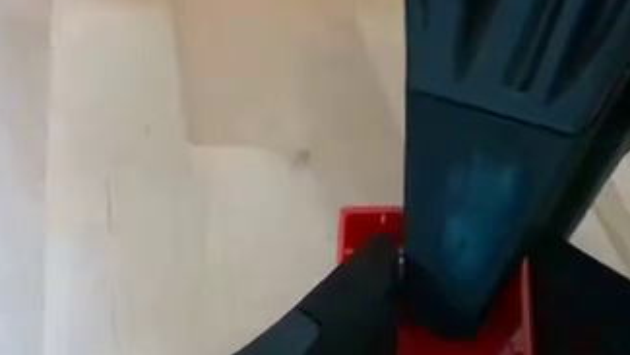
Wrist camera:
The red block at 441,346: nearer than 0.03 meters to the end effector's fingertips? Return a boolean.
true
